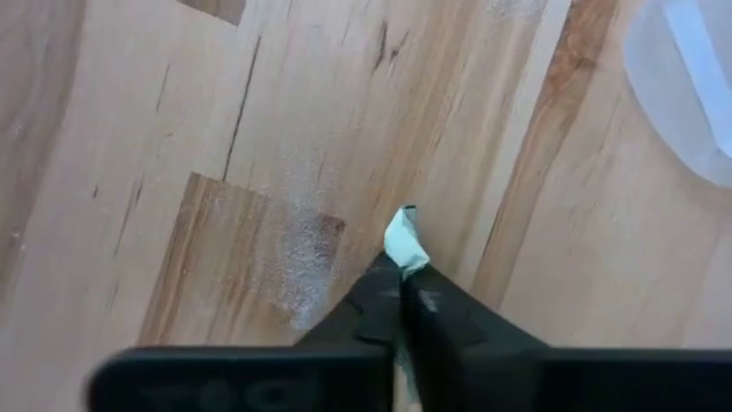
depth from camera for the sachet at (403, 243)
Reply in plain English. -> Relative to the camera, the sachet at (403, 243) sits at a depth of 10.2 centimeters.
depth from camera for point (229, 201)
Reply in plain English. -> Relative to the camera, point (229, 201) sits at a depth of 9.8 centimeters.
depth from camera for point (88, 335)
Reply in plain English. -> Relative to the camera, point (88, 335) sits at a depth of 9.4 centimeters.
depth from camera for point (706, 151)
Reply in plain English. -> Relative to the camera, point (706, 151) sits at a depth of 12.8 centimeters.
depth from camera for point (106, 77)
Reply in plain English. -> Relative to the camera, point (106, 77) sits at a depth of 8.9 centimeters.
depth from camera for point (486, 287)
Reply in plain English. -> Relative to the camera, point (486, 287) sits at a depth of 11.6 centimeters.
